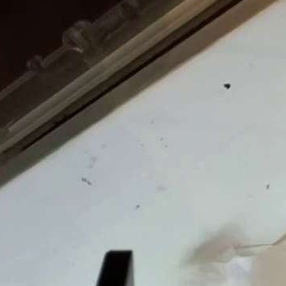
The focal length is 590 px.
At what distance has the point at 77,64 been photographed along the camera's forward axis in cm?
52.3

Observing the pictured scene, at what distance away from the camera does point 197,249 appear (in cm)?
40.7

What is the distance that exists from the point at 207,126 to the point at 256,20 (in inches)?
2.80

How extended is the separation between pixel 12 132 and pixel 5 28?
0.818 m

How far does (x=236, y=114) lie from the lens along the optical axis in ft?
1.183

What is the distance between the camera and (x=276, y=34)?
337 mm

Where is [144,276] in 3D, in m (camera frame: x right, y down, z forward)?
(0.001, 0.098, 0.423)

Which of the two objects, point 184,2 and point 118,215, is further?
point 184,2

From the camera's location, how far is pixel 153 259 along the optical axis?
0.415 metres

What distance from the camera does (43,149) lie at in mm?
402

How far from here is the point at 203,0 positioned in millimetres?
415

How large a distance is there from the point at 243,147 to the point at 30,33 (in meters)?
0.971

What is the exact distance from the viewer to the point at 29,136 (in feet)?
1.479

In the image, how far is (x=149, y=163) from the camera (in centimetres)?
38.1

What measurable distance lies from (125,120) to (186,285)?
5.39 inches

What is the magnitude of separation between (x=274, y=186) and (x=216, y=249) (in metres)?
0.064

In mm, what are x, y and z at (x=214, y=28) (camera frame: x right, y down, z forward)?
(43, -68, 355)

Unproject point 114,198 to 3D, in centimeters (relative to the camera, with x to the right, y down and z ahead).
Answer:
(-1.9, 3.8, 39.6)

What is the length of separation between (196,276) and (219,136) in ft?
0.347
